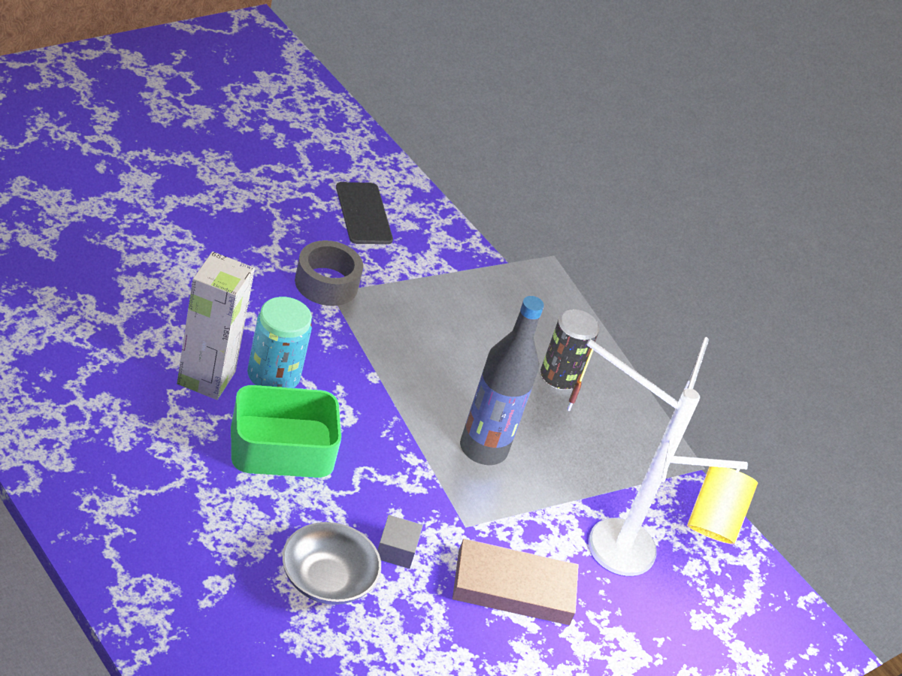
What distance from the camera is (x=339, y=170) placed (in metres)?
2.96

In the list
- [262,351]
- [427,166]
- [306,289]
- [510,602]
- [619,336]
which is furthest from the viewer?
[427,166]

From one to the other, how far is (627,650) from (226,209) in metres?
1.02

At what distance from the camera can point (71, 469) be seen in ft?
7.72

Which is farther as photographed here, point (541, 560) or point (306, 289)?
point (306, 289)

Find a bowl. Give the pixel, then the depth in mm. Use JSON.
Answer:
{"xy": [331, 562], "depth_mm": 2328}

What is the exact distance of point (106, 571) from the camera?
2.24m

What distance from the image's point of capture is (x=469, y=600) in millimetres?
2329

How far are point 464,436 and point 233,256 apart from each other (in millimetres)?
513

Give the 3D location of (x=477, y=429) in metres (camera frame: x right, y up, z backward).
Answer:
(0.039, -0.135, -2.490)

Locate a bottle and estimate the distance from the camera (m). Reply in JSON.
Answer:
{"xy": [503, 390], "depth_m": 2.421}

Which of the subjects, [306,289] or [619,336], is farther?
[619,336]

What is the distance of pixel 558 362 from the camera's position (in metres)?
2.64

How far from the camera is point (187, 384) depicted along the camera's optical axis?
250.4 cm

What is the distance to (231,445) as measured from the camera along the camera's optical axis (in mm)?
2447

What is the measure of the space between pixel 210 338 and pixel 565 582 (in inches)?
24.26

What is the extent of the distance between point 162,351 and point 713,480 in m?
0.85

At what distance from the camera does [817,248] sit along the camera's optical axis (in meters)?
4.54

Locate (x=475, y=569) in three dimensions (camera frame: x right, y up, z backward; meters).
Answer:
(0.034, -0.322, -2.340)
